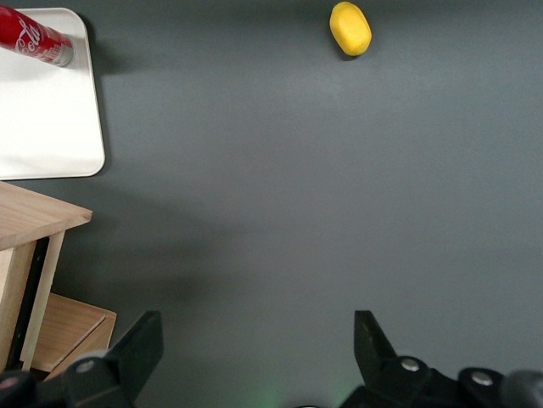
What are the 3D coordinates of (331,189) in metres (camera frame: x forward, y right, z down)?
(0.598, 0.102, -0.028)

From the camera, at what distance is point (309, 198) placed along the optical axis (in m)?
0.60

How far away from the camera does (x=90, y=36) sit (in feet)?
1.75

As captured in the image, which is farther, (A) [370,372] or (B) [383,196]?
(B) [383,196]

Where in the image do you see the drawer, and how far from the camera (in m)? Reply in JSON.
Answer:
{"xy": [38, 217], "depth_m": 0.319}

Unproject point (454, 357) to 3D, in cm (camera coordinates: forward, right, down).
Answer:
(67.6, 37.3, 31.9)

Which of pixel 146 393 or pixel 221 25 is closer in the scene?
pixel 221 25

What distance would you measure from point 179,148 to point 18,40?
255mm

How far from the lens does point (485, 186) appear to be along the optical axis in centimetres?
60.8

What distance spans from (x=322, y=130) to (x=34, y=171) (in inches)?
20.24

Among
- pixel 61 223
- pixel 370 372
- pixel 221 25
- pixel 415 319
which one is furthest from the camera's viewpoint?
pixel 415 319

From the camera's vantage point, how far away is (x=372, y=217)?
61.1 centimetres

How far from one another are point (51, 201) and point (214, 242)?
0.941 ft

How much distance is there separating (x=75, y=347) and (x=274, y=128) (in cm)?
48.1

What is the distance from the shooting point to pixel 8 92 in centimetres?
54.6

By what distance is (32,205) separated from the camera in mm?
346

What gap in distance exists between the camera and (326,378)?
2.212 feet

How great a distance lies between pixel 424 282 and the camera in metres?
0.64
